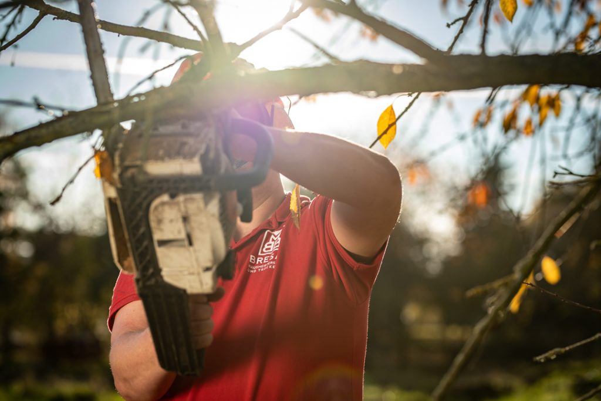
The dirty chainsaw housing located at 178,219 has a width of 8.6 inches.
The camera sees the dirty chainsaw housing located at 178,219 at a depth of 35.6 inches.
